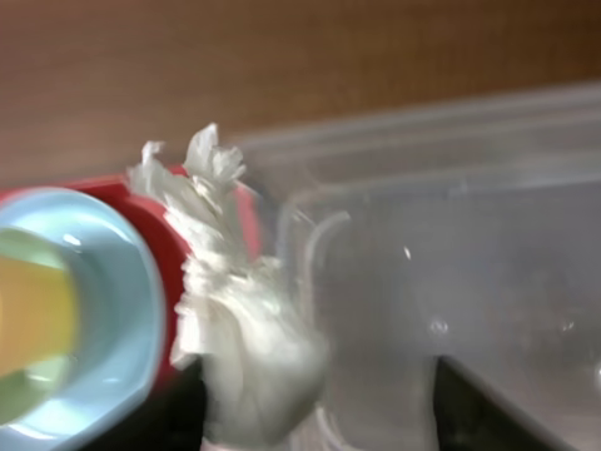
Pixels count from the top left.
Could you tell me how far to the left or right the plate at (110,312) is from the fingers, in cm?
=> left: 14.2
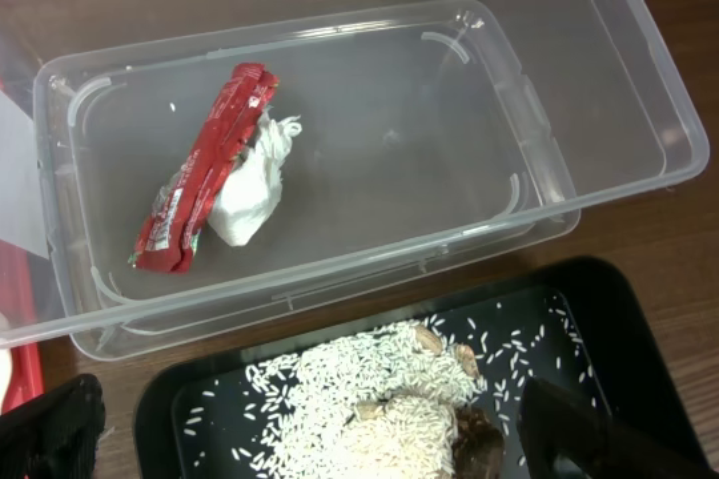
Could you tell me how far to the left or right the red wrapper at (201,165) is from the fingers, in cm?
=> left: 5.7
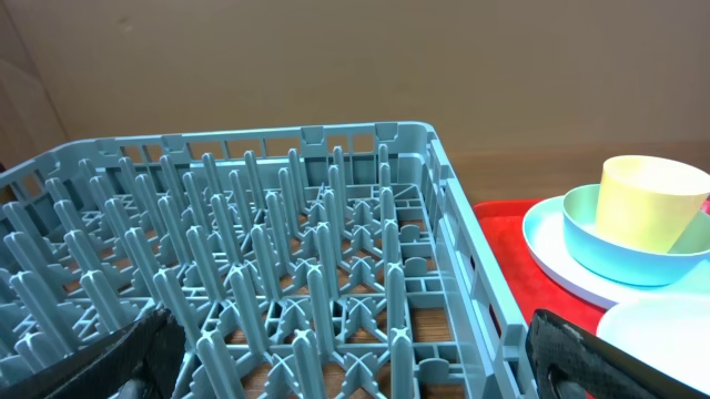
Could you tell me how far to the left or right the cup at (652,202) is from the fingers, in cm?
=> right: 24.4
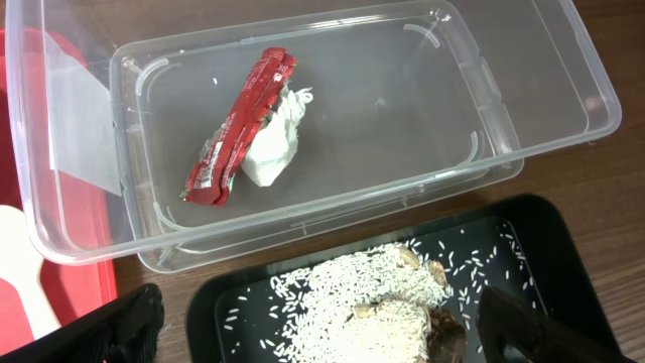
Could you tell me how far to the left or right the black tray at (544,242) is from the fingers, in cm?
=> right: 17.1
